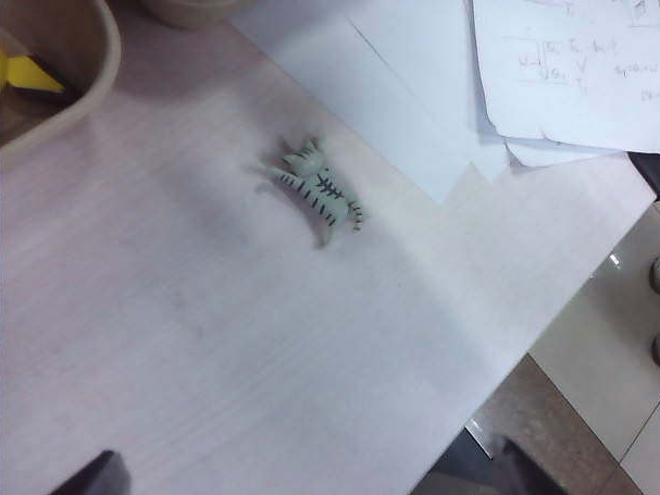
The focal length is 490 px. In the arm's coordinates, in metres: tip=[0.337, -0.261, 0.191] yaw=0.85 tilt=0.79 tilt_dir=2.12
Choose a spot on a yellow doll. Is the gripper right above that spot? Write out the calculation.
Yellow doll: at (24, 74)
Spot straight below the gripper: (238, 411)
Offset right in the image ~ -0.107 m
Offset up in the image ~ 0.144 m
Image right, in the arm's axes = (cos(yaw), sin(yaw)) = (cos(0.85), sin(0.85)) = (0.660, 0.751)
Image up, in the arm's axes = (-sin(yaw), cos(yaw)) = (-0.751, 0.660)
Move = offset right * image right + offset up * image up = -0.107 * (0.660, 0.751) + 0.144 * (-0.751, 0.660) = (-0.179, 0.015) m
Goal = tip + move = (0.337, -0.261) + (-0.179, 0.015) = (0.158, -0.246) m
Length of the move = sqrt((-0.179)**2 + 0.015**2) = 0.180 m
Lined up (within 0.02 m)? 0.180 >= 0.02, so no
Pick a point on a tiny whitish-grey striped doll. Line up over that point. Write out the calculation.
Tiny whitish-grey striped doll: at (318, 190)
Spot straight below the gripper: (238, 411)
Offset right in the image ~ 0.031 m
Offset up in the image ~ 0.114 m
Image right, in the arm's axes = (cos(yaw), sin(yaw)) = (cos(0.85), sin(0.85)) = (0.660, 0.751)
Image up, in the arm's axes = (-sin(yaw), cos(yaw)) = (-0.751, 0.660)
Move = offset right * image right + offset up * image up = 0.031 * (0.660, 0.751) + 0.114 * (-0.751, 0.660) = (-0.065, 0.099) m
Goal = tip + move = (0.337, -0.261) + (-0.065, 0.099) = (0.272, -0.162) m
Length of the move = sqrt((-0.065)**2 + 0.099**2) = 0.118 m
Lined up already (within 0.02 m)? 0.118 >= 0.02, so no
